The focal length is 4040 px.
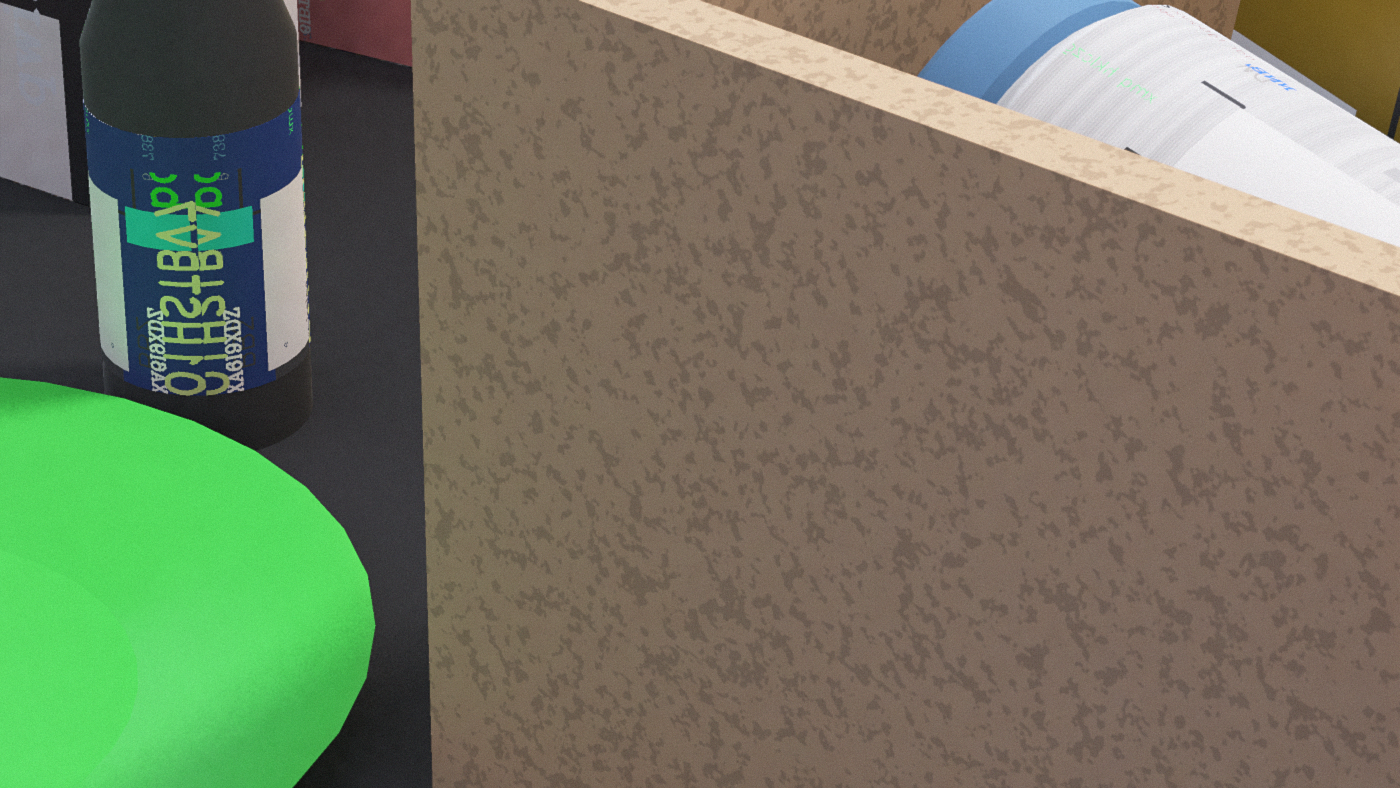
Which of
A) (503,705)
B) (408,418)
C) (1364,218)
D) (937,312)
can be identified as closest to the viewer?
(937,312)

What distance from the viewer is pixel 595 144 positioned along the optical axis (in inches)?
24.99

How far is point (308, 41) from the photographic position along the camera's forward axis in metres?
1.026

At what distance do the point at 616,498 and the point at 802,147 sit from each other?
8.4 centimetres

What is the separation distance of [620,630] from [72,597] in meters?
0.155

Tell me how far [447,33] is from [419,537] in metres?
0.187

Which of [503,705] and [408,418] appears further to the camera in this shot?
[408,418]

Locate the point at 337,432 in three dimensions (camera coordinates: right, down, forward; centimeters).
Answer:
(-7.6, 0.8, 85.1)

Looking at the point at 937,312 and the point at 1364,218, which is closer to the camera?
the point at 937,312

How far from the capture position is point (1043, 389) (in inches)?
23.23

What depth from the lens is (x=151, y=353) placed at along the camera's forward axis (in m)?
0.831

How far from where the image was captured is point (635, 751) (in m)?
0.683

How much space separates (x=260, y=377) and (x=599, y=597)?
0.182 m

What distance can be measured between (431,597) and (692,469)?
3.04 inches

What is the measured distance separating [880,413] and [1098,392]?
0.044 meters

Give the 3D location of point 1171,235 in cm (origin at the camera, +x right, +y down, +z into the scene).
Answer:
(6.6, -2.2, 56.3)

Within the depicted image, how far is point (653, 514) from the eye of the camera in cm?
65.8

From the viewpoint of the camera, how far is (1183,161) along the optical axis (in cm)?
65.1

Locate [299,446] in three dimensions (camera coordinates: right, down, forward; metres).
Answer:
(-0.084, 0.011, 0.846)

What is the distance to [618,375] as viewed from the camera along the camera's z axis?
0.651m

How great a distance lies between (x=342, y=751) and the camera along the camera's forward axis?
0.746 meters

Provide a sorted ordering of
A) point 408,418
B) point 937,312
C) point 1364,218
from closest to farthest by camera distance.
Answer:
point 937,312 < point 1364,218 < point 408,418
